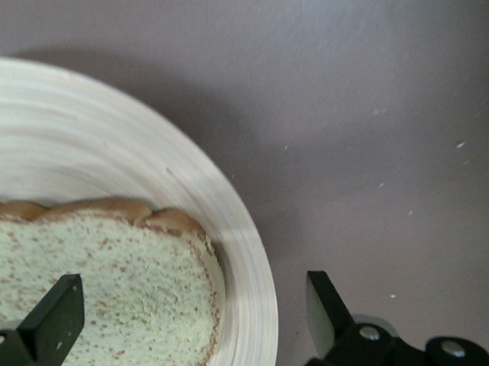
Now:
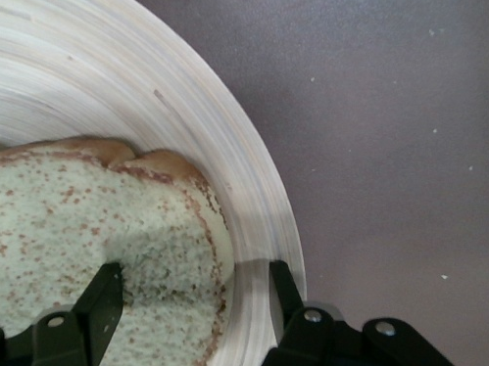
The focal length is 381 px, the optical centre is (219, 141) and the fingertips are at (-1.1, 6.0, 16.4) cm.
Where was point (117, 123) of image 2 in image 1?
[138, 188]
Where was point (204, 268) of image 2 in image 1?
[203, 296]
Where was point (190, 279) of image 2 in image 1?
[193, 303]
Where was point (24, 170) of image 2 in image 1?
[72, 226]
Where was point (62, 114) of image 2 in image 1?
[97, 180]
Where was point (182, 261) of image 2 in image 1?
[187, 291]
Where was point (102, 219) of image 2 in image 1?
[128, 261]
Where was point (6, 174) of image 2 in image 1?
[58, 229]
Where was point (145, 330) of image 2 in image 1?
[160, 341]
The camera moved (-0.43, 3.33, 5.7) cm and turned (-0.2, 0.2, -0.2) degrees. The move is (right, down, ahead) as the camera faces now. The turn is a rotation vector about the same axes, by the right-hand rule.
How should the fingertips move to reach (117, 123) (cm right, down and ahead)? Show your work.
Same point in image 1: (138, 188)
Lens distortion: small
Without the rotation = (138, 188) rotated by (0.2, -0.2, 0.2) degrees = (136, 186)
Parallax in y = 186 - 123 = 63 px
Pixels from centre = 186 - 141 = 45 px
Depth = (focal length × move down - pixels from centre × move ahead) / parallax = (381 × 3.33 - 45 × 5.7) / 63 = (1268.73 - 256.5) / 63 = 1012.23 / 63 = 16.1 cm
Right of the camera = (x - centre x) × depth / focal length = (117 - 219) × 16.1 / 381 = -4.3 cm
Down from the camera = (y - centre y) × depth / focal length = (123 - 141) × 16.1 / 381 = -0.8 cm
Offset = (right, down, depth) - fingertips = (-4.3, -0.8, 16.1) - (-1.1, 6.0, 16.4) = (-3.2, -6.8, -0.3) cm
Between the fingers? no
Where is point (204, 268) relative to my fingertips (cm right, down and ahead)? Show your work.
Same point in image 1: (203, 296)
Lens distortion: small
Without the rotation = (203, 296) rotated by (0.2, -0.2, 0.2) degrees = (201, 294)
Parallax in y = 294 - 268 = 26 px
Pixels from centre = 294 - 141 = 153 px
Depth = (focal length × move down - pixels from centre × move ahead) / parallax = (381 × 3.33 - 153 × 5.7) / 26 = (1268.73 - 872.1) / 26 = 396.63 / 26 = 15.3 cm
Right of the camera = (x - centre x) × depth / focal length = (204 - 219) × 15.3 / 381 = -0.6 cm
Down from the camera = (y - centre y) × depth / focal length = (268 - 141) × 15.3 / 381 = 5.1 cm
Offset = (right, down, depth) - fingertips = (-0.6, 5.1, 15.3) - (-1.1, 6.0, 16.4) = (0.5, -0.9, -1.1) cm
Between the fingers? yes
